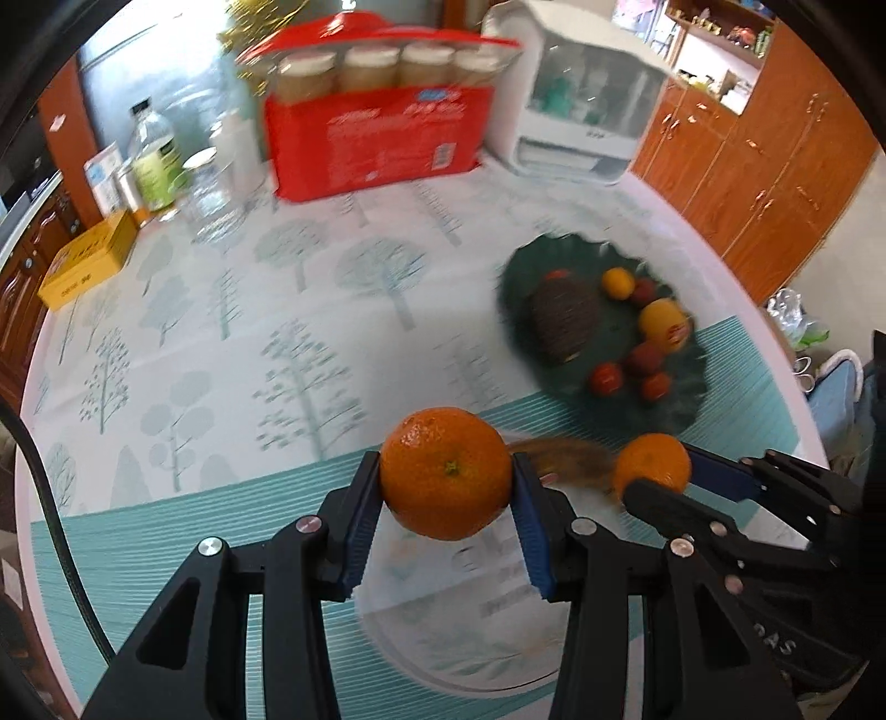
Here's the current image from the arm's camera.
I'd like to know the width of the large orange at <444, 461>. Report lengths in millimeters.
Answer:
It measures about 42 mm.
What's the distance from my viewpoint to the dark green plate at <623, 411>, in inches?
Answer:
Close to 10.2 in.
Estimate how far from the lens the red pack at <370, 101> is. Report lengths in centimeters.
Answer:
27.0 cm.
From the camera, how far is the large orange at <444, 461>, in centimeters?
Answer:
9.9 cm or so.
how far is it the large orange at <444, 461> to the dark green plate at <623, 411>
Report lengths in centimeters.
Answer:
~22.3 cm
